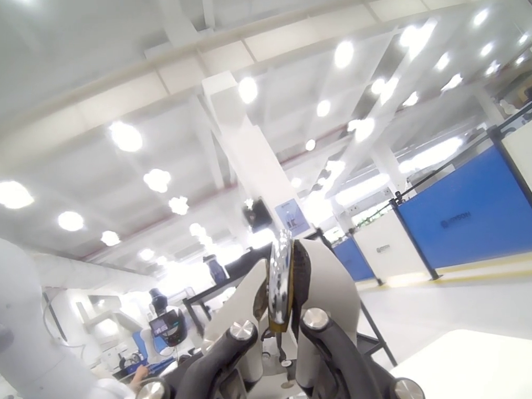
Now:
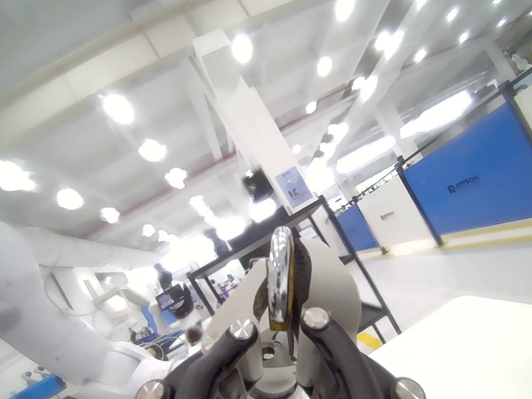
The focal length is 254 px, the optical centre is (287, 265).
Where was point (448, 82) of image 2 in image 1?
[440, 125]
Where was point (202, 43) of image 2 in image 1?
[211, 83]
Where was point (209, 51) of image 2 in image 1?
[217, 90]
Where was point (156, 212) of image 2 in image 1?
[156, 237]
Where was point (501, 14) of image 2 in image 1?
[490, 63]
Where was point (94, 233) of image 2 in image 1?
[92, 256]
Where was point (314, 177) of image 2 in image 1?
[312, 209]
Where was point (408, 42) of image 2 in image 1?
[402, 88]
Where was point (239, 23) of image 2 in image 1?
[246, 67]
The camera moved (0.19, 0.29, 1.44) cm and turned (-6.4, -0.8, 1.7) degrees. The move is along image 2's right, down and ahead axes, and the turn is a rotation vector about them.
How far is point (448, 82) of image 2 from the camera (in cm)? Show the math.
Match in image 1: (440, 125)
Lens distortion: too large to triangulate
Depth by eye ≈ 534.8 cm
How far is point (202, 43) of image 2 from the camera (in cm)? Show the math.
Match in image 1: (211, 83)
Lens distortion: too large to triangulate
Depth by eye ≈ 251.8 cm
